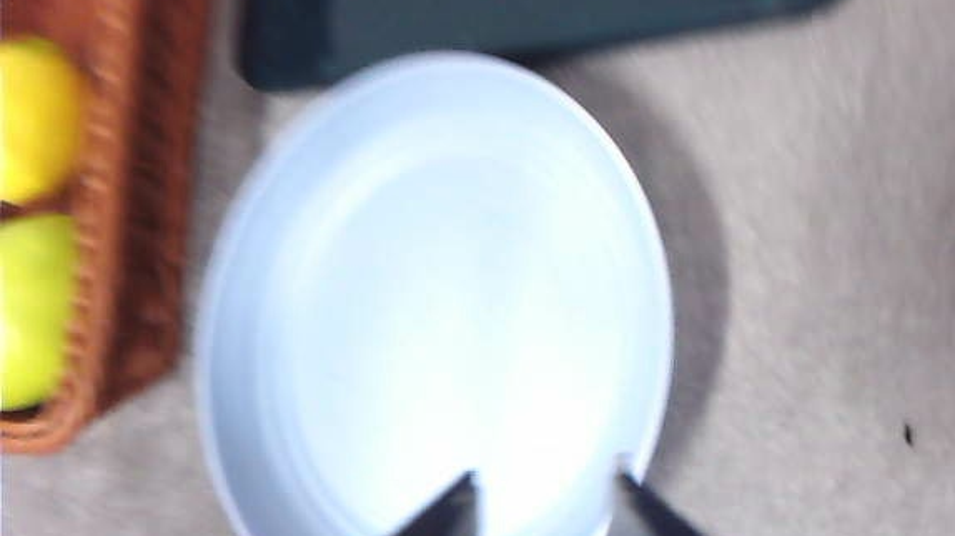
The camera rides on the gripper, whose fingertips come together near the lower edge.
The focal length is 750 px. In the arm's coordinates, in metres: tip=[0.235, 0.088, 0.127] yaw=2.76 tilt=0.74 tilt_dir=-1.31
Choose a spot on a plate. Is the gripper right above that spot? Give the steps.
Plate: at (435, 330)
Spot straight below the gripper: (733, 514)
Gap right in the picture ≈ -0.108 m
Gap up in the picture ≈ 0.065 m
Picture right, in the arm's axes = (cos(yaw), sin(yaw)) = (cos(2.76), sin(2.76)) = (-0.928, 0.372)
Picture up, in the arm's axes = (-sin(yaw), cos(yaw)) = (-0.372, -0.928)
Move = gap right × picture right + gap up × picture up = -0.108 × (-0.928, 0.372) + 0.065 × (-0.372, -0.928) = (0.076, -0.100) m
Goal = tip + move = (0.235, 0.088) + (0.076, -0.100) = (0.311, -0.012) m
Distance to move = √(0.076² + (-0.100)²) = 0.126 m
Lined up (within 0.02 m)? 0.126 ≥ 0.02, so no
